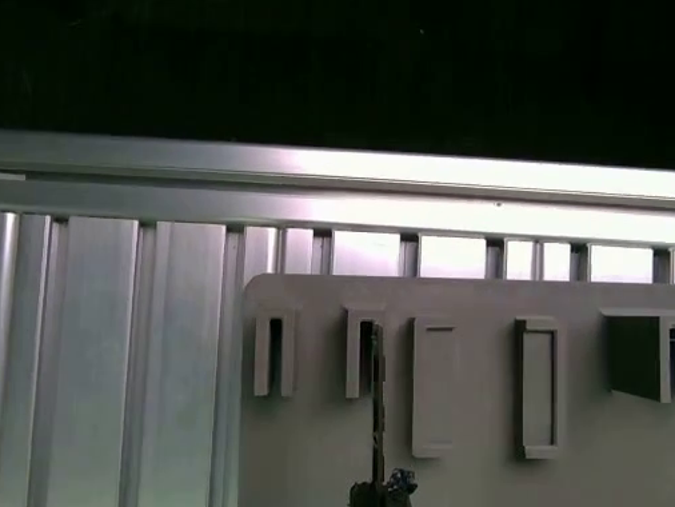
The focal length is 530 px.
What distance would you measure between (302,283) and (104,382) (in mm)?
97

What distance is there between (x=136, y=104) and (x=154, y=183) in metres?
0.848

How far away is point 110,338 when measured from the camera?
0.232m

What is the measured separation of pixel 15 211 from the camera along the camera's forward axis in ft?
0.783

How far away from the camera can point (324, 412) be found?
0.743 feet

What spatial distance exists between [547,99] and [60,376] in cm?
103.1

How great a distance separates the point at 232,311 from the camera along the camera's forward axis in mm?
235

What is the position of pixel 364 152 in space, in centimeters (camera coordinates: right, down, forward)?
(1.3, -4.6, 24.4)

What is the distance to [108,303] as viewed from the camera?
23.4cm

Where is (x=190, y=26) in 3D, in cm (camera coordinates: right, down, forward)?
(-27.8, -42.9, 102.0)

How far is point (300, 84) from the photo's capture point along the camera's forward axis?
3.333 feet

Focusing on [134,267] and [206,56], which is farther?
[206,56]

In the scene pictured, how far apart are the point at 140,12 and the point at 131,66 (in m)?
0.107

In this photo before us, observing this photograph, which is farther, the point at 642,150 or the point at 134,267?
the point at 642,150

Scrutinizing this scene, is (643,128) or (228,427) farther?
(643,128)

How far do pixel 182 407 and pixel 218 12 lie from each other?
3.173ft

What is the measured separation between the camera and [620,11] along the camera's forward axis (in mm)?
1073

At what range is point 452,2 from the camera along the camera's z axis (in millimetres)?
1061

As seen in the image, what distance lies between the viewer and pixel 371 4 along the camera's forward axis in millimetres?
1049

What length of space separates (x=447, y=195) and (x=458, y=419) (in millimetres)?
101

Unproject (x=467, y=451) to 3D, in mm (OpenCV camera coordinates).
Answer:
(57, 87, 226)
